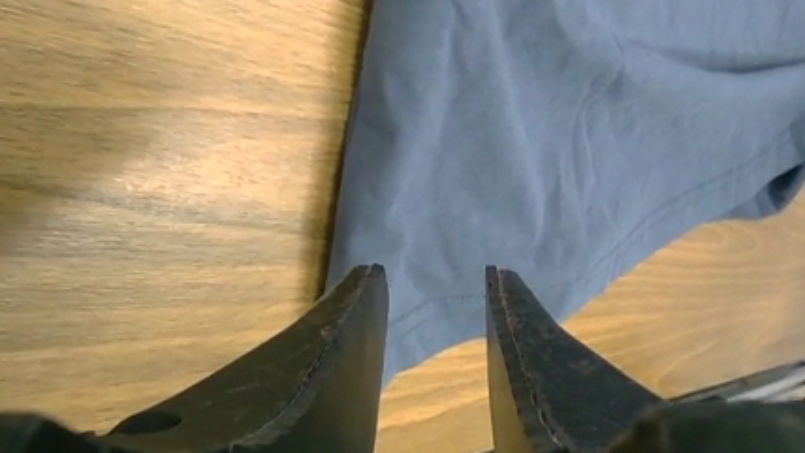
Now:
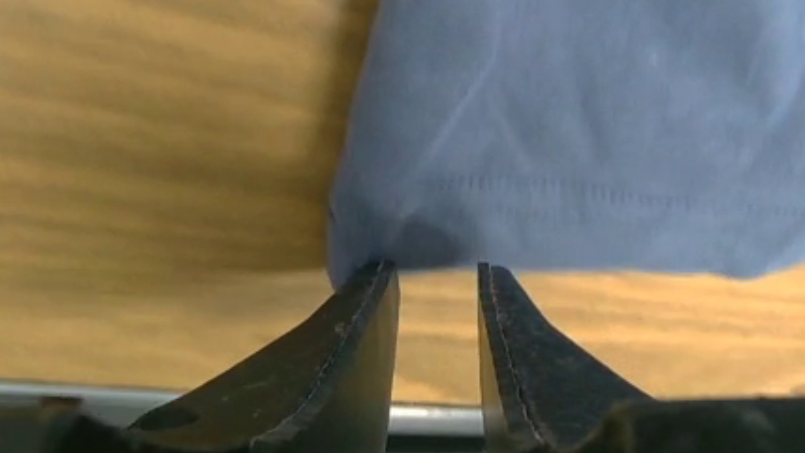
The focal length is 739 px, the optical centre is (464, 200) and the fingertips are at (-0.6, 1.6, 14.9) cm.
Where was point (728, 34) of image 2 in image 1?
[510, 199]
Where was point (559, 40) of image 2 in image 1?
[429, 223]
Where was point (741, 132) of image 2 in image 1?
[525, 249]
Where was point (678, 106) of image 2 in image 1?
[492, 242]
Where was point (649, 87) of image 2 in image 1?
[477, 236]
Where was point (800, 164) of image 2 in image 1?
[557, 257]
